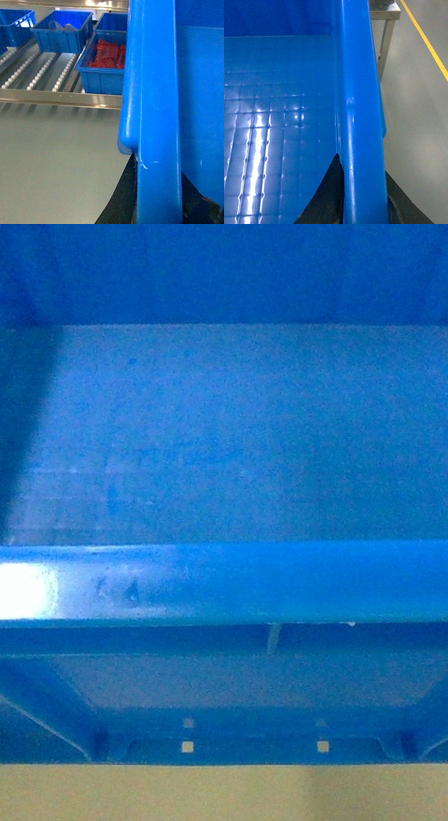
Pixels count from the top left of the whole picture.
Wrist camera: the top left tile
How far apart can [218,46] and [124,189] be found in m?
0.268

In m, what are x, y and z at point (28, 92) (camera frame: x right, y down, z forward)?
(-0.439, -0.104, 1.043)

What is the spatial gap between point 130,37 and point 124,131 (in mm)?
41

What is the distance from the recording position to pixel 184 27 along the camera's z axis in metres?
0.269

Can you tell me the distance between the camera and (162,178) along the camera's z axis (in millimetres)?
63

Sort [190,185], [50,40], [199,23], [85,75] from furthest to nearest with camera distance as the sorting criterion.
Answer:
[50,40] > [85,75] > [199,23] > [190,185]

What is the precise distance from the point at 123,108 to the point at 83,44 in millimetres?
1497

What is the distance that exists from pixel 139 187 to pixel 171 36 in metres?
0.061

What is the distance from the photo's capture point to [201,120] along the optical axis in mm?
224

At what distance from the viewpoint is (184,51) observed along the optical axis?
254 millimetres

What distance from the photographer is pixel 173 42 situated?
76 millimetres

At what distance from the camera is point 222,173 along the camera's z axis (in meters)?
0.198

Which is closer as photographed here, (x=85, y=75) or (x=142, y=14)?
(x=142, y=14)

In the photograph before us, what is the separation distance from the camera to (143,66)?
2.91 inches

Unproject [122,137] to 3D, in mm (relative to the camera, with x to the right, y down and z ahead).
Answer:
(4, 9, 69)

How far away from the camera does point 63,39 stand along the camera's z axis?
142.2 centimetres

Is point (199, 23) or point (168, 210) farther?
point (199, 23)
